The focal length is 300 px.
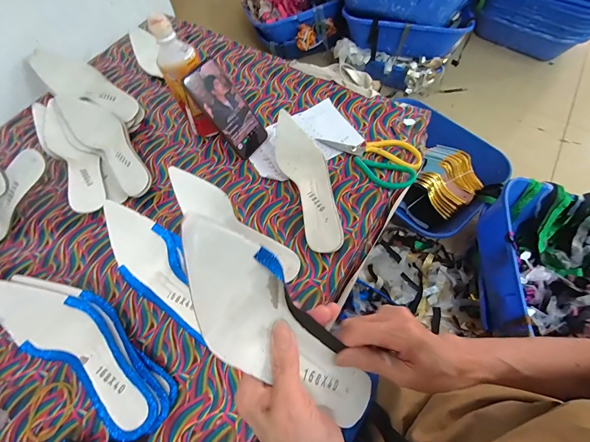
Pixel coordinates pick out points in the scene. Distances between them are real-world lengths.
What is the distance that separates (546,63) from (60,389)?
2.60 metres

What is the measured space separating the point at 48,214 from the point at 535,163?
2066 millimetres

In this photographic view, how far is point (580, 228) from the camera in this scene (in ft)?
3.42

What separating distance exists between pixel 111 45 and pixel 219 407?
852 mm

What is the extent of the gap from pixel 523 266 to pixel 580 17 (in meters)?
1.67

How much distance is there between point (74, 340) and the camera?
0.38 metres

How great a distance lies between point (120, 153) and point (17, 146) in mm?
276

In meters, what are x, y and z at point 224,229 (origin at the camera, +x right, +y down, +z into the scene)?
(-0.045, 0.005, 0.190)

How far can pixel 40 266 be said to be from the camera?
47.4 centimetres

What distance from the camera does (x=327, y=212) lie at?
47.4 cm

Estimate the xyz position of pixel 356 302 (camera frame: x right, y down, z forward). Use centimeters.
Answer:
(21.7, 28.9, 105.6)

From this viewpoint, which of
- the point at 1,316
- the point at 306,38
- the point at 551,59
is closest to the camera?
the point at 1,316

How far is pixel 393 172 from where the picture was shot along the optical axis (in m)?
0.54

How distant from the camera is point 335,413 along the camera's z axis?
10.69 inches

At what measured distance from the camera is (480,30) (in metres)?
1.82

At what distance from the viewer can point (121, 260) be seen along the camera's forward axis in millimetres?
416

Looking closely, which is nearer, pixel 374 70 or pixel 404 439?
pixel 404 439

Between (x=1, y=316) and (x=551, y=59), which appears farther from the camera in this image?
(x=551, y=59)

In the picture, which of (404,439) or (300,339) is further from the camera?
(404,439)

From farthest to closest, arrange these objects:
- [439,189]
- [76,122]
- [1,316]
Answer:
[439,189] → [76,122] → [1,316]

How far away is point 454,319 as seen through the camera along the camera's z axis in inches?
41.53

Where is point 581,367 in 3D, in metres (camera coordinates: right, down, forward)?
(0.297, 0.152, 0.308)

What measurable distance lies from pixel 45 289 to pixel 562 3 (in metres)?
2.47
